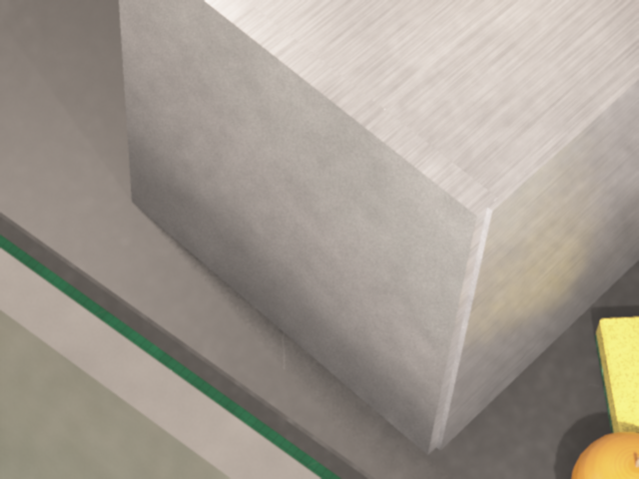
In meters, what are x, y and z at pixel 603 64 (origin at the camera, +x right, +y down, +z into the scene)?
(0.160, -0.099, 1.097)

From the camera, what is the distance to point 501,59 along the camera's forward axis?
1.096 m

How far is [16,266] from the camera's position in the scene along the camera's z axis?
2.401ft

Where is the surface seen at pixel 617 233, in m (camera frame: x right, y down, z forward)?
(0.195, -0.004, 1.274)

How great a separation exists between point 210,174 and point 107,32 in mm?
251

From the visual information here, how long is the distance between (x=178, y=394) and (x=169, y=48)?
50.6 cm

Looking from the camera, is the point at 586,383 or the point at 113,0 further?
the point at 113,0

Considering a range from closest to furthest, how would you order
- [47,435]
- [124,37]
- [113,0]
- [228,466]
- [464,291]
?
[228,466]
[47,435]
[464,291]
[124,37]
[113,0]

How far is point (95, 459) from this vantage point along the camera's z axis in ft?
2.524

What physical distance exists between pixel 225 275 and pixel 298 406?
0.357 feet

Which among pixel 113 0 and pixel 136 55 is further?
pixel 113 0

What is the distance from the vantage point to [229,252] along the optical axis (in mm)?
1306

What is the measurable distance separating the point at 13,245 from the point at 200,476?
155.6 centimetres

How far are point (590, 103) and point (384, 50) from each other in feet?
0.389

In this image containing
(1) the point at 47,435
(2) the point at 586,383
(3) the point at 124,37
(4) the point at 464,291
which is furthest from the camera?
(2) the point at 586,383

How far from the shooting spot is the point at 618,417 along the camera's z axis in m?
1.272

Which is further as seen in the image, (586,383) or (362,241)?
(586,383)

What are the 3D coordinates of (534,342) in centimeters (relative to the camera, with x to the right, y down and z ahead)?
(14.2, 6.8, 129.0)

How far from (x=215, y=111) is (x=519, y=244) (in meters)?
0.208

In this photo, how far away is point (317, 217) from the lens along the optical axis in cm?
117.7

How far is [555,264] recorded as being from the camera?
120.7 centimetres

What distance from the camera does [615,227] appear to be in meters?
1.260

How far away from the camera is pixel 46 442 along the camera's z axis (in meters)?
0.794
